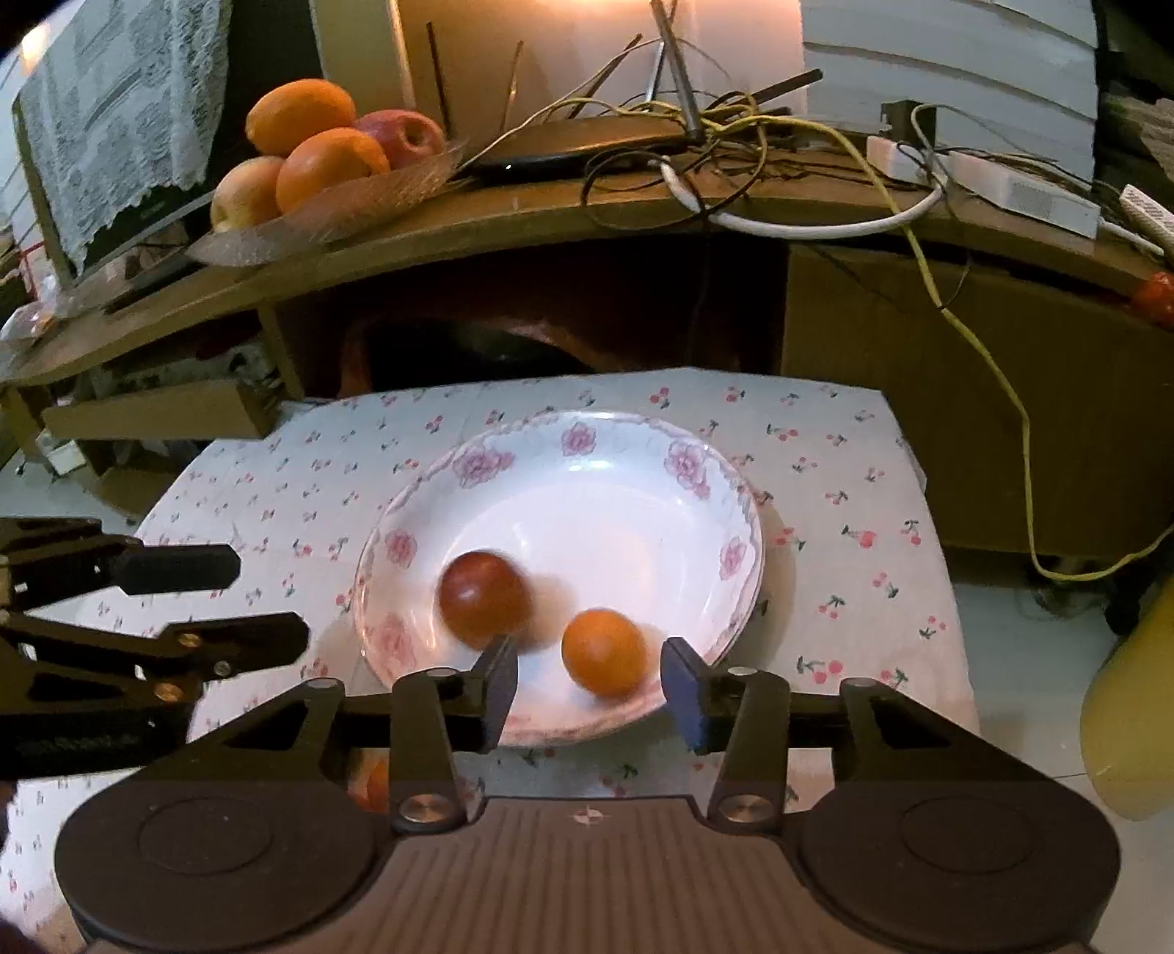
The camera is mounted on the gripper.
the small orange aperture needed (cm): 3.1
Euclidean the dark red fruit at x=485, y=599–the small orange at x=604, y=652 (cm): 5.6
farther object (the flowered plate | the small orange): flowered plate
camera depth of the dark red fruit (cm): 21.5
